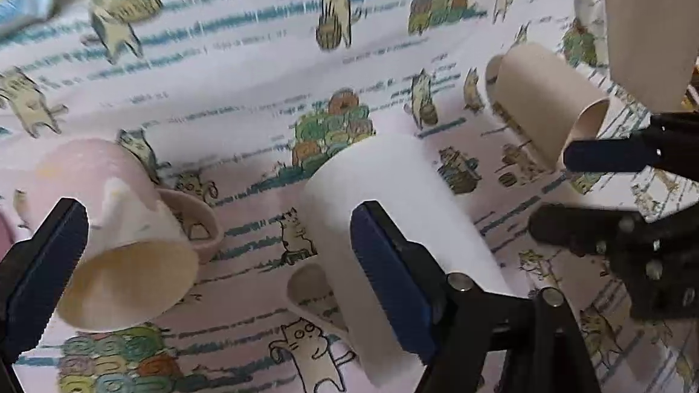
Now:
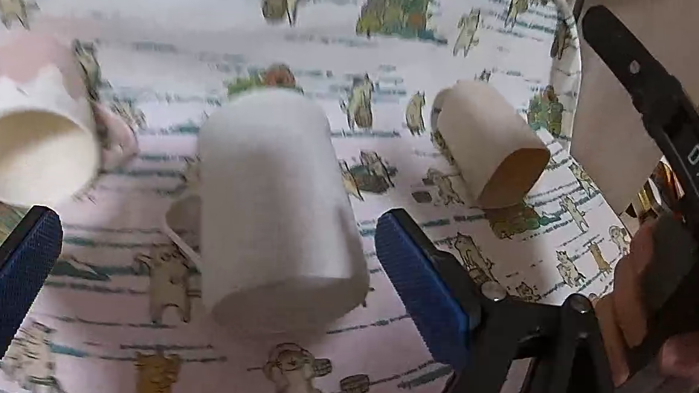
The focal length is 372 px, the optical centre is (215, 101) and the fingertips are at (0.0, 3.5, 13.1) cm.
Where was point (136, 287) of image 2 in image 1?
[282, 376]
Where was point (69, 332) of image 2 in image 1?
out of view
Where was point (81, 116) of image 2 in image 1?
[167, 226]
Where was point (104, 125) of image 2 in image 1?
[177, 209]
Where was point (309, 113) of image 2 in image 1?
[410, 149]
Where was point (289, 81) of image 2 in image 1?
[354, 103]
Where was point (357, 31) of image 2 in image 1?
[409, 32]
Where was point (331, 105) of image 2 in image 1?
[396, 110]
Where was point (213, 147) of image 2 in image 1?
[325, 213]
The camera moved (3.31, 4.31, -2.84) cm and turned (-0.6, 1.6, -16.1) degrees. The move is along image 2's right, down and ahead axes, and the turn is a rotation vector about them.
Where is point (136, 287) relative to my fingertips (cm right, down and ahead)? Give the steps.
Match in image 1: (282, 376)
Lens distortion: too large to triangulate
Depth ≈ 18.3 cm
Right of the camera ≈ -4.4 cm
Down from the camera ≈ 10.2 cm
From the fingertips = (right, down, depth) - fingertips = (-4.4, 10.2, 18.3) - (0.0, 3.5, 13.1) = (-4.4, 6.7, 5.2) cm
Would the fingertips close on that exact spot? no
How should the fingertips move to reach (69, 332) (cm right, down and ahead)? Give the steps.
Match in image 1: out of view, so can't triangulate
Depth ≈ 15.4 cm
Right of the camera ≈ -7.5 cm
Down from the camera ≈ 11.9 cm
From the fingertips = (right, down, depth) - fingertips = (-7.5, 11.9, 15.4) - (0.0, 3.5, 13.1) = (-7.5, 8.4, 2.3) cm
Would the fingertips close on that exact spot? no
